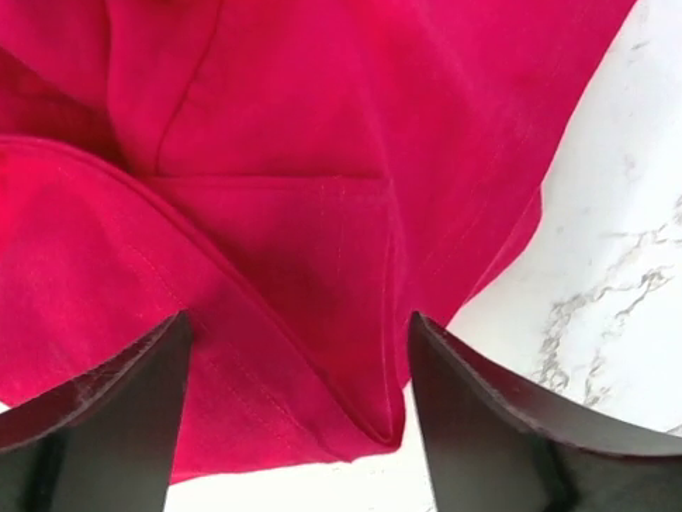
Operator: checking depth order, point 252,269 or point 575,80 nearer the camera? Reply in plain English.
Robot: Weighing point 252,269 against point 575,80 for camera distance, the nearer is point 252,269.
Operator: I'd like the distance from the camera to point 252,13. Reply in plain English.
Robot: The camera depth at point 252,13 is 6.4 inches.
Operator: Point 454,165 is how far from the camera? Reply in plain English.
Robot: Point 454,165 is at a depth of 7.5 inches.
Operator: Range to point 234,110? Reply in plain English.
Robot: The z-distance from the camera to point 234,110 is 6.3 inches.
